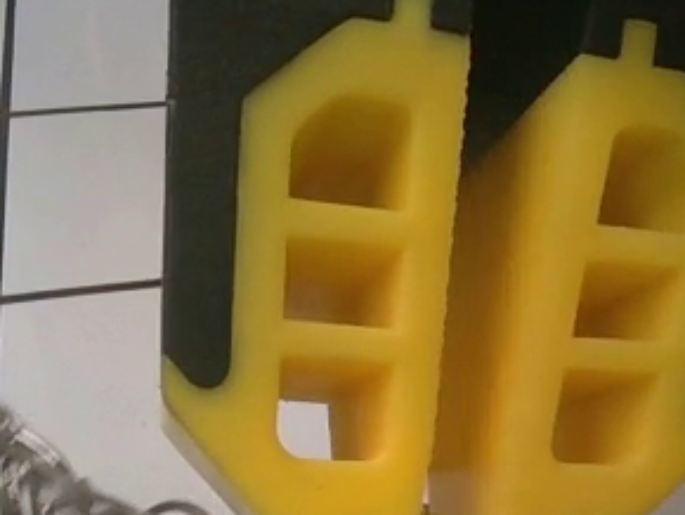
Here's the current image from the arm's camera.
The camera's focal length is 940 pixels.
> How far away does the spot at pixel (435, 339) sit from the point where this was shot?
8.8 centimeters.
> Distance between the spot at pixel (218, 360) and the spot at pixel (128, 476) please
18.7 centimeters.
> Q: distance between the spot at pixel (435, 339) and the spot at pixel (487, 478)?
1.6 centimeters.
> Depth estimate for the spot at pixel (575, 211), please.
8.9 centimeters.
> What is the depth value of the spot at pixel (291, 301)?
9.3 centimeters.
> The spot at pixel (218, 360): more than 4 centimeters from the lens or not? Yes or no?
Yes.
